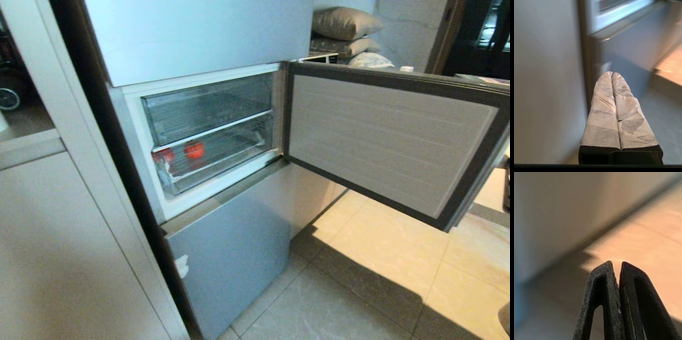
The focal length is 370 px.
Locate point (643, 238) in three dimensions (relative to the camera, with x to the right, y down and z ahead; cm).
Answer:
(20.4, -7.9, 172.7)

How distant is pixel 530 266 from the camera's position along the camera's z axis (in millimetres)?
1386

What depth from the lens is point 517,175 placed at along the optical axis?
45.15 inches

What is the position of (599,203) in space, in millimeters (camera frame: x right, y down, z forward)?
(4, -211, 1547)

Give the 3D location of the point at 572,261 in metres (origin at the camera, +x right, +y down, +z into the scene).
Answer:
(-0.112, 0.024, 1.607)

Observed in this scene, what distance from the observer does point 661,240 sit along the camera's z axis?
1720 mm

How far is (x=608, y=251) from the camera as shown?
1.661 m

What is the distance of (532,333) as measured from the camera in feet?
4.319

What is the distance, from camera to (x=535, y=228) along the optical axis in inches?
51.72

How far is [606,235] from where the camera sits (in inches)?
68.85

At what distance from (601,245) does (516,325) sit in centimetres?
55.8

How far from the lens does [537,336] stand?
4.291ft

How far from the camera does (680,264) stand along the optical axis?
1.593 m
